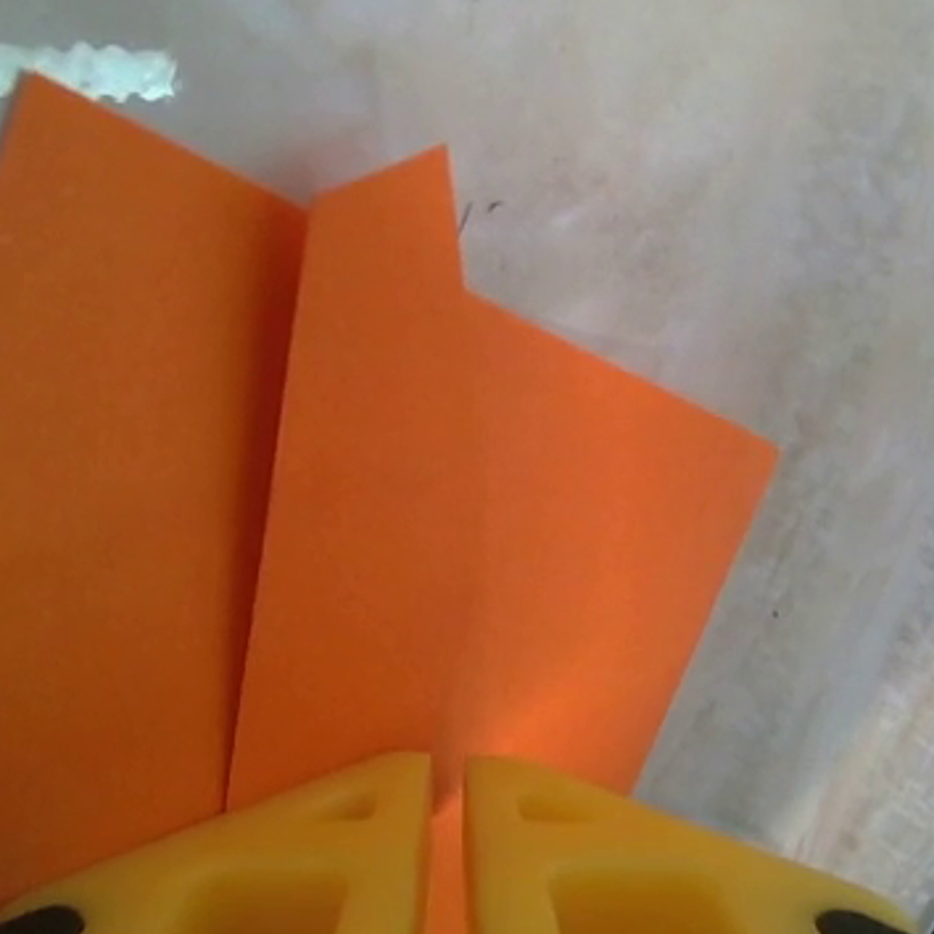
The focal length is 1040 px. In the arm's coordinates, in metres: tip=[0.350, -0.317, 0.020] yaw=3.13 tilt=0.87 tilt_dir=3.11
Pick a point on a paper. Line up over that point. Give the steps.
Paper: pixel (407, 547)
Where the gripper would land: (417, 781)
Error right in the picture ≈ -0.002 m
Error up in the picture ≈ 0.027 m
Picture right, in the arm's axes = (cos(yaw), sin(yaw)) = (cos(3.13), sin(3.13)) = (-1.000, 0.012)
Picture up, in the arm's axes = (-sin(yaw), cos(yaw)) = (-0.012, -1.000)
Move = error right * picture right + error up * picture up = -0.002 * (-1.000, 0.012) + 0.027 * (-0.012, -1.000) = (0.002, -0.027) m
Target = tip + move = (0.350, -0.317) + (0.002, -0.027) = (0.352, -0.344) m
Length of the move = sqrt(0.002^2 + (-0.027)^2) = 0.027 m
Lined up to begin with (within 0.02 m)? 0.027 >= 0.02, so no
